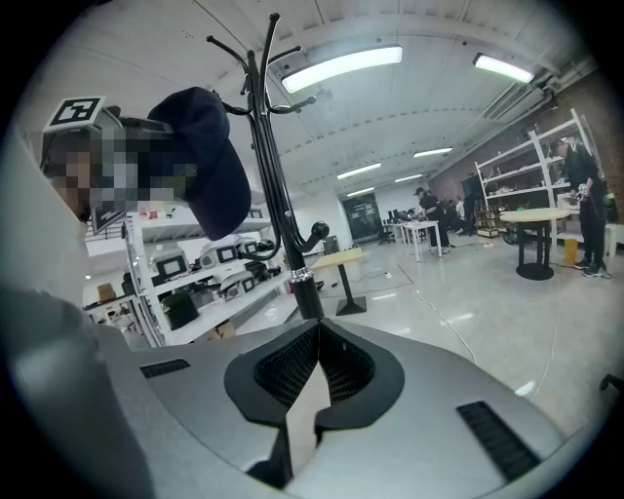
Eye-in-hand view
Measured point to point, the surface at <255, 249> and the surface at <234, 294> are 61.1 centimetres apart.
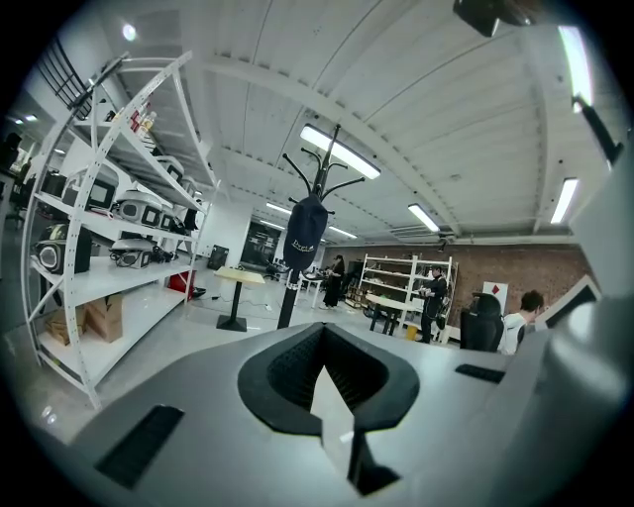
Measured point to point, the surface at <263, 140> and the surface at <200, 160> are 129.6 centimetres apart.
